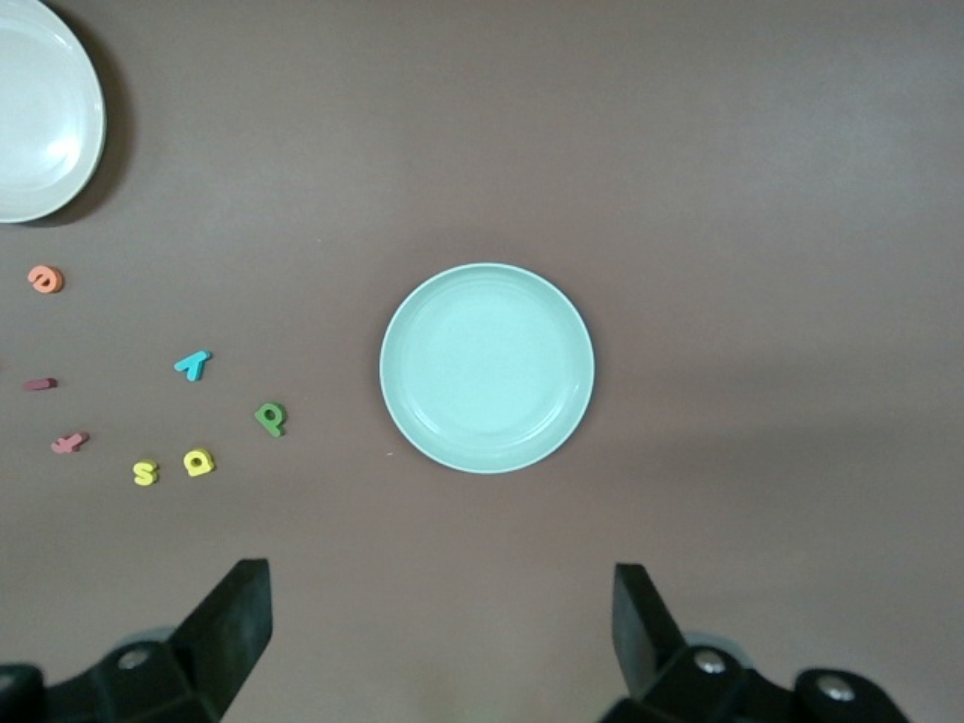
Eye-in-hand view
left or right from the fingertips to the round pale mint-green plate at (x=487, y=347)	right
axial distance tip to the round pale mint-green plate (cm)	39.8
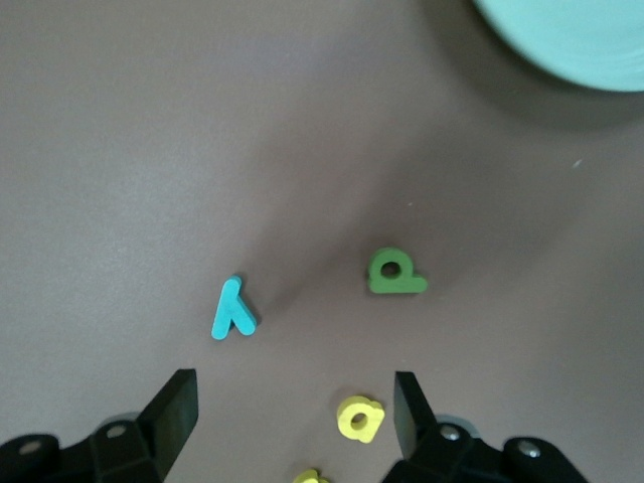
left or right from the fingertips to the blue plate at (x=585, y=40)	right
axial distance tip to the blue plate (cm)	5.3
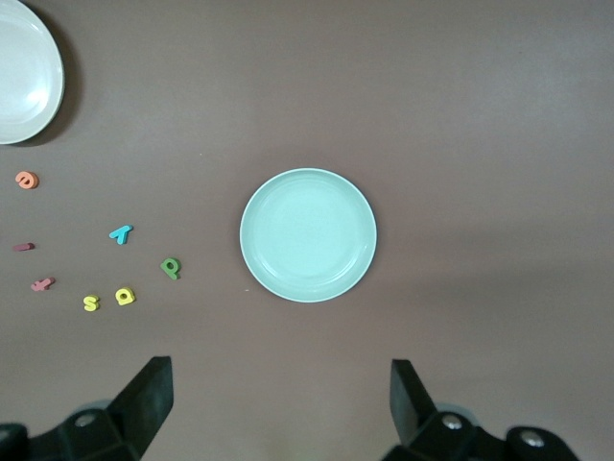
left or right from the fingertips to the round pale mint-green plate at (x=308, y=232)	right
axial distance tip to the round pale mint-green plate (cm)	39.9
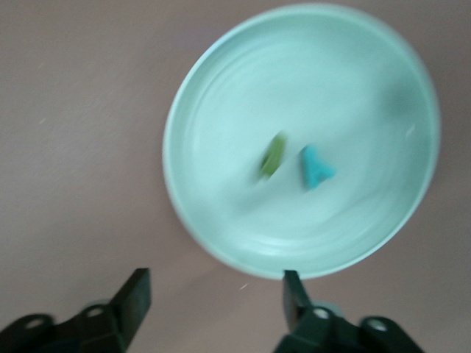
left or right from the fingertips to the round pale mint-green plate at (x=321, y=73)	right
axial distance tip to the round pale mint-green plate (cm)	6.2
